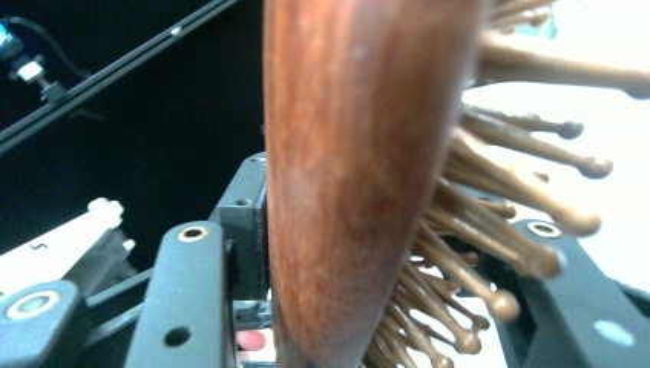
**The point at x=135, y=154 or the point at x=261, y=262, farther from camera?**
point at x=135, y=154

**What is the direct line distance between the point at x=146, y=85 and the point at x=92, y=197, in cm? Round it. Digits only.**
38

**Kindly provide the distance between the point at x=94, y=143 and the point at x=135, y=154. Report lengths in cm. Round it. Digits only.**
11

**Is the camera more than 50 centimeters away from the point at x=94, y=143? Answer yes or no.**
Yes

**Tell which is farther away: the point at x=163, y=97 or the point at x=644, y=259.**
point at x=163, y=97

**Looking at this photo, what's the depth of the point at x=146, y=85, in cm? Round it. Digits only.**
101

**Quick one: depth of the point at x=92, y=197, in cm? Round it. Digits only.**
101

